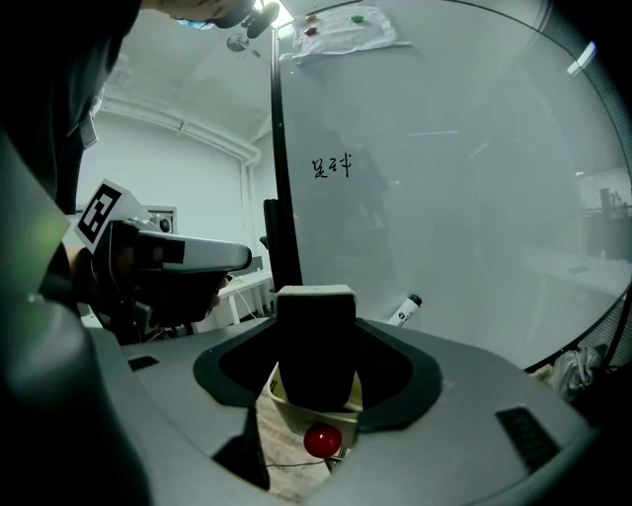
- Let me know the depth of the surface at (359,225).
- 0.16 m
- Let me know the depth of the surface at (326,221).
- 0.17 m
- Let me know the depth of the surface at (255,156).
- 2.43 m
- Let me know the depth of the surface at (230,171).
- 2.28 m
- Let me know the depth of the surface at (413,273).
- 0.14 m
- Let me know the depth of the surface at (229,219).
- 2.28 m
